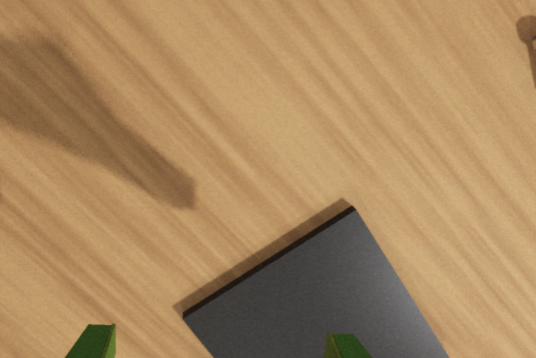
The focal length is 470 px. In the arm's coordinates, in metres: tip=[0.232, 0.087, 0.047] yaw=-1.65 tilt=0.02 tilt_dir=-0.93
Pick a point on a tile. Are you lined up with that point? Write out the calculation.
Tile: at (316, 302)
Going straight down, the gripper lands at: (214, 266)
Error right in the picture ≈ 0.043 m
Error up in the picture ≈ -0.012 m
Picture right, in the arm's axes = (cos(yaw), sin(yaw)) = (cos(-1.65), sin(-1.65)) = (-0.079, -0.997)
Picture up, in the arm's axes = (-sin(yaw), cos(yaw)) = (0.997, -0.079)
Move = error right × picture right + error up × picture up = 0.043 × (-0.079, -0.997) + (-0.012) × (0.997, -0.079) = (-0.015, -0.042) m
New position = tip + move = (0.232, 0.087) + (-0.015, -0.042) = (0.217, 0.045) m
Distance to move = √((-0.015)² + (-0.042)²) = 0.045 m
Lined up (within 0.02 m)? 0.045 ≥ 0.02, so no
